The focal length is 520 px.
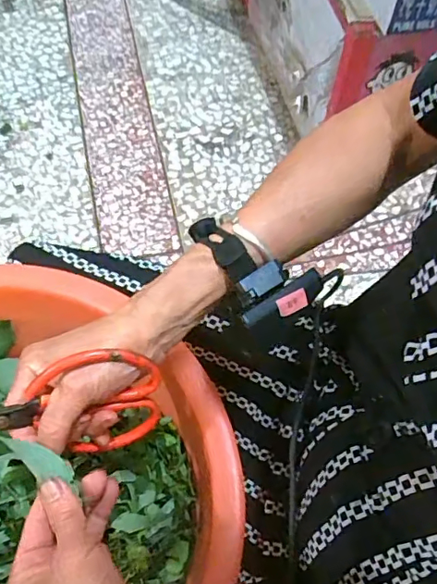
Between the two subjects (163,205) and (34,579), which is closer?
(34,579)

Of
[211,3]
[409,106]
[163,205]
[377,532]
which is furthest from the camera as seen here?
[211,3]

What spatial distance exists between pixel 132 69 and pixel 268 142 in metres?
0.385

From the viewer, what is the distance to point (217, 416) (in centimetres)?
38.6

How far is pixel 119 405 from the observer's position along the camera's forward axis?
33.3 cm

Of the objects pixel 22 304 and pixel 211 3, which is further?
pixel 211 3

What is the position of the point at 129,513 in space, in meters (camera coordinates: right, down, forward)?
(-0.070, 0.174, 0.385)

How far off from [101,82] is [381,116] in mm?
1069

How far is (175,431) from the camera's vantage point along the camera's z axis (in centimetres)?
43.9

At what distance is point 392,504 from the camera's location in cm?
29.2

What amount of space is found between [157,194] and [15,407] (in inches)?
32.97

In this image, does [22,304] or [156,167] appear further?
[156,167]

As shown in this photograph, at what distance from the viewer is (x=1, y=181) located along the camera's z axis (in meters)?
1.109

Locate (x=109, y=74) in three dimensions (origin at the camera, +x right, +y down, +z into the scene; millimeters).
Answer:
(-255, -489, 1300)

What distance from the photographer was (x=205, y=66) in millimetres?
1330

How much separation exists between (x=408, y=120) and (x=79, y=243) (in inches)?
31.02

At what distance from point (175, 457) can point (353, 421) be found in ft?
0.523

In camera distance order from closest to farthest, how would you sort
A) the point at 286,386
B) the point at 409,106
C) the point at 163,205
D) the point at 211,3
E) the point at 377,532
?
the point at 377,532
the point at 409,106
the point at 286,386
the point at 163,205
the point at 211,3

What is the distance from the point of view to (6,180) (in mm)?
1111

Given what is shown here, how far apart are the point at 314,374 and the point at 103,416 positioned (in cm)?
18.4

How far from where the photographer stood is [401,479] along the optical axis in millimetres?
292

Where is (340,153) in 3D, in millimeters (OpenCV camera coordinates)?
(79, -86, 359)

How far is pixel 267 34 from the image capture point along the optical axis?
51.97 inches
